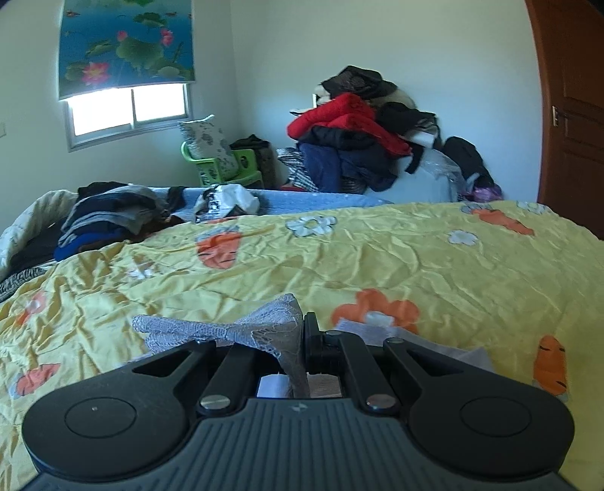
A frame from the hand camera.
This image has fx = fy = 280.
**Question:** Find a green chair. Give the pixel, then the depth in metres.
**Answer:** x=248, y=161, 2.23 m

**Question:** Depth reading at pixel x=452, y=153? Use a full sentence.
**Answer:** Pixel x=452, y=153 is at a depth of 1.57 m.

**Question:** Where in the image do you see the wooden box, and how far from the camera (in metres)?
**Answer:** I'd need a view that shows the wooden box, and this one doesn't.

